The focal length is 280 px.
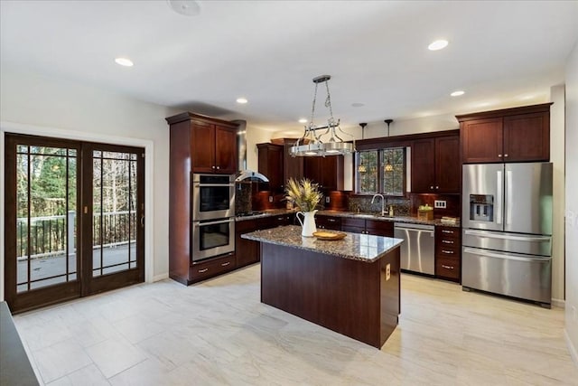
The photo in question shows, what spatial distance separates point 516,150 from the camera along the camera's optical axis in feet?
12.2

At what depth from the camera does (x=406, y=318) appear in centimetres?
318

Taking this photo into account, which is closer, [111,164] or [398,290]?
[398,290]

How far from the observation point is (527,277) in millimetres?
3564

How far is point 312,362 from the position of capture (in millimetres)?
2406

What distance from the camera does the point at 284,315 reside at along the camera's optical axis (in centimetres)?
327

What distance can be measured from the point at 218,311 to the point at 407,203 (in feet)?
12.7

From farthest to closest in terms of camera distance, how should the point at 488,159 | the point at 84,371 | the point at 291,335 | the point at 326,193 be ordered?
the point at 326,193 > the point at 488,159 > the point at 291,335 > the point at 84,371

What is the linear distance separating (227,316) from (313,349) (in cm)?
112

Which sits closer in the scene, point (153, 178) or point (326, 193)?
point (153, 178)

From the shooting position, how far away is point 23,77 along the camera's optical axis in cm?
316

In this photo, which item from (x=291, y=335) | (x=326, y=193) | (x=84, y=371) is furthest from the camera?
(x=326, y=193)

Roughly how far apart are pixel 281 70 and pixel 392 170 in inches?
125

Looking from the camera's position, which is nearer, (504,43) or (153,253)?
(504,43)

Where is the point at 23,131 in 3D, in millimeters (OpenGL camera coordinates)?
(-2956, 685, -3166)

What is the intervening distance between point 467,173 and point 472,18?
242cm

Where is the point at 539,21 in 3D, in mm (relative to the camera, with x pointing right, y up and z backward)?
(1916, 1312, -2170)

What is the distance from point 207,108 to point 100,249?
2600mm

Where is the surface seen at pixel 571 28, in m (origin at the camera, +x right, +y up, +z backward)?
(2.25, 1.31, -2.27)

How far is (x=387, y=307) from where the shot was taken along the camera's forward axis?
278 cm

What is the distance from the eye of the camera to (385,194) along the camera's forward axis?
17.9 feet

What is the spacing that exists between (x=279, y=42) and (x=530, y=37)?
213cm

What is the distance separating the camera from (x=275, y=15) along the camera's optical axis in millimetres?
2090
